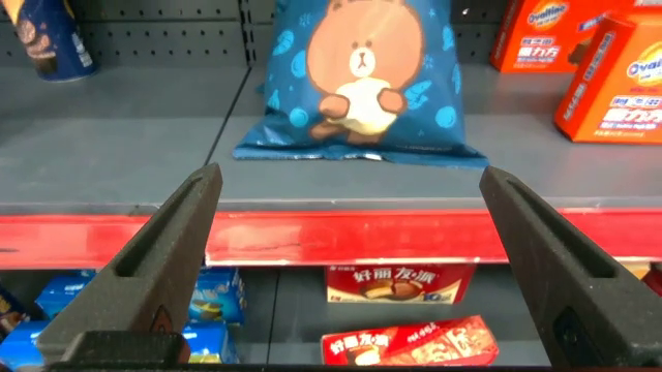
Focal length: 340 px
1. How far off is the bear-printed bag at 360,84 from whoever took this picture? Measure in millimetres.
Depth: 254 mm.
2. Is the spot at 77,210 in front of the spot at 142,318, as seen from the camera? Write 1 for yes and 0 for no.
0
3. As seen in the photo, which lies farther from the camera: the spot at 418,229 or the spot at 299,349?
The spot at 299,349 is farther.
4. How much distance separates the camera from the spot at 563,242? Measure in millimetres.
Estimated at 89 mm.
